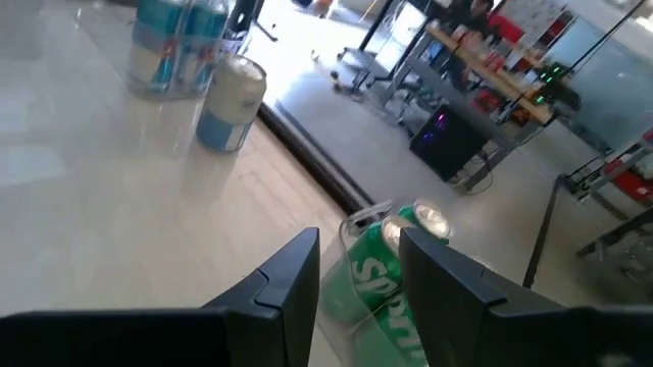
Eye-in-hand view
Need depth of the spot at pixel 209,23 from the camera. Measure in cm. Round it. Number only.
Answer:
45
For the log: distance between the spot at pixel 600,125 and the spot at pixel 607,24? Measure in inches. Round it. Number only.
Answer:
53
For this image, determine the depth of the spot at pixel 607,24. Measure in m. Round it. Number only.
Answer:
3.92
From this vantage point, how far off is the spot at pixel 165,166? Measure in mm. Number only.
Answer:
399
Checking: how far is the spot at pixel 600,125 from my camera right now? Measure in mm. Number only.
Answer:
4566
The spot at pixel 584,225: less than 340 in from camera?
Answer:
yes
